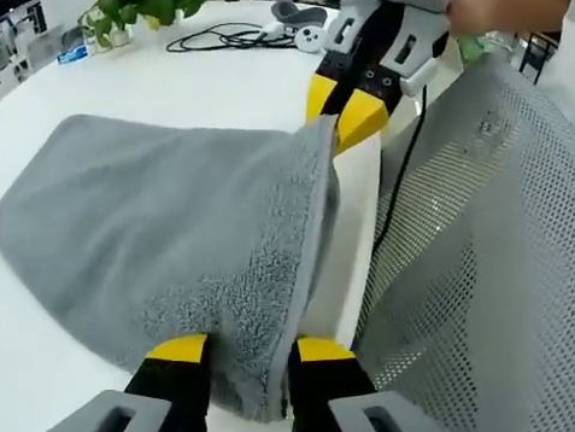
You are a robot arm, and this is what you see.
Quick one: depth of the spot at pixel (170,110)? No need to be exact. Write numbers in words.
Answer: Twenty-eight centimetres.
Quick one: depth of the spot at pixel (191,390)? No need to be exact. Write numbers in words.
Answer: Six centimetres.
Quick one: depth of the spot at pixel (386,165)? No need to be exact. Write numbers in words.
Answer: Twenty-five centimetres.
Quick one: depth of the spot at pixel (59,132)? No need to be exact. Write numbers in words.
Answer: Twenty-two centimetres.
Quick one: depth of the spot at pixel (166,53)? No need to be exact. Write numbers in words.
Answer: Forty-three centimetres.
